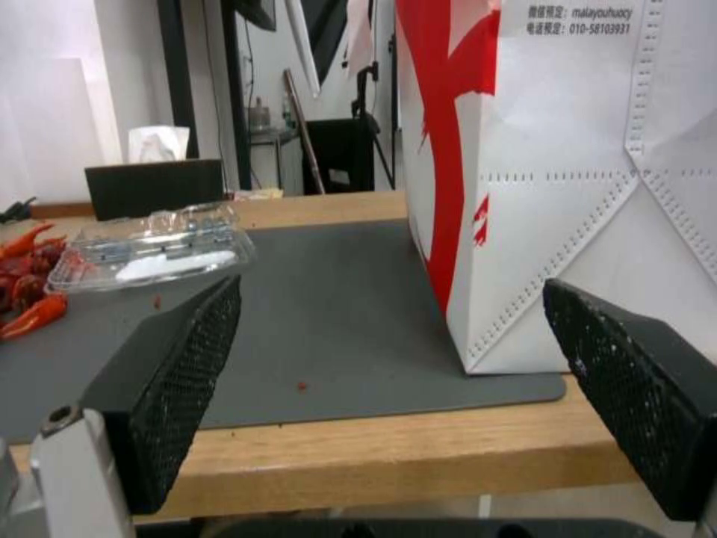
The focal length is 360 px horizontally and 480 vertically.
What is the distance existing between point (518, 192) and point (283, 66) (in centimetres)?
257.0

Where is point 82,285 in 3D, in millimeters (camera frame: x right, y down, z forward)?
(-297, 15, 383)

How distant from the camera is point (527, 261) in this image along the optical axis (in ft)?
0.671

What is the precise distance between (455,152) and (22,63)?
3.101 feet

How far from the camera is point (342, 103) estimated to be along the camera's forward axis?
2591mm

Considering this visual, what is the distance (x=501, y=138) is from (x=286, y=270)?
29.0 centimetres

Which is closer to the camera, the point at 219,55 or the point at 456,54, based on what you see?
the point at 456,54

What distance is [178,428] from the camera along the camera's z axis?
0.086m

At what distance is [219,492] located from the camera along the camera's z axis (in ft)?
0.565

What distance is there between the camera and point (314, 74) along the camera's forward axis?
4.081 ft

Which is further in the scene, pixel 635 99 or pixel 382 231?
pixel 382 231

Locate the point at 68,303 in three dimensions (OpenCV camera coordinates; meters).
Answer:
(-0.310, 0.030, 0.379)

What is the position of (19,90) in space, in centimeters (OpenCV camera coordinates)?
(-69.3, -26.8, 72.9)

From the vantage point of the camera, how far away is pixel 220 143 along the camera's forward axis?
4.100ft

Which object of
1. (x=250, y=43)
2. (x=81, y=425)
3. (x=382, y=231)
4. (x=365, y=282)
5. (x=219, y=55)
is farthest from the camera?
(x=250, y=43)

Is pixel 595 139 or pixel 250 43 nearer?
pixel 595 139

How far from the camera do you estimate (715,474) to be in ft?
0.227

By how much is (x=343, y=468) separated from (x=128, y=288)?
34.6cm

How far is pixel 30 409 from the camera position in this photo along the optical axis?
9.51 inches

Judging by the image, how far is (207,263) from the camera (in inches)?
17.42

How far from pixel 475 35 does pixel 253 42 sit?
2.563 metres

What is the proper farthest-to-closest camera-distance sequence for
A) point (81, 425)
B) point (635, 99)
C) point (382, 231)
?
point (382, 231) → point (635, 99) → point (81, 425)

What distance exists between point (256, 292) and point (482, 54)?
0.904 ft
